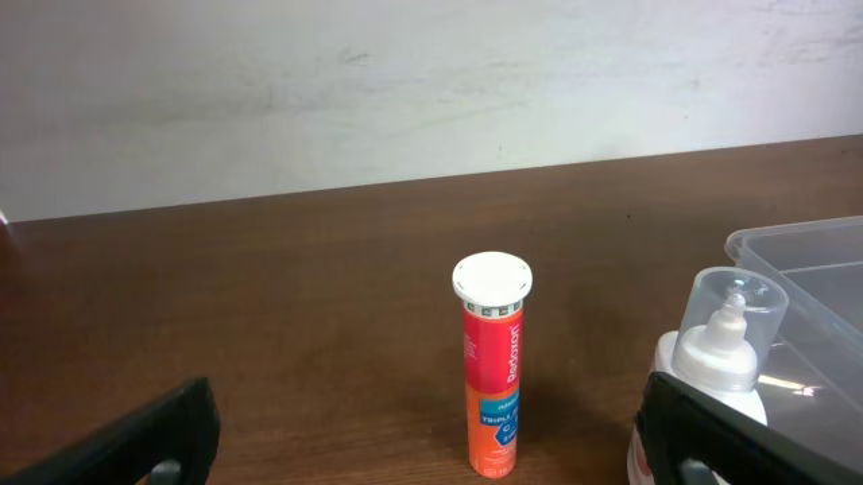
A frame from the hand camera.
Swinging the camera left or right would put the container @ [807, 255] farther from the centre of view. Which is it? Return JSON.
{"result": "left"}
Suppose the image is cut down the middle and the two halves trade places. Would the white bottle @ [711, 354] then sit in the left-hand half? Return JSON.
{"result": "yes"}
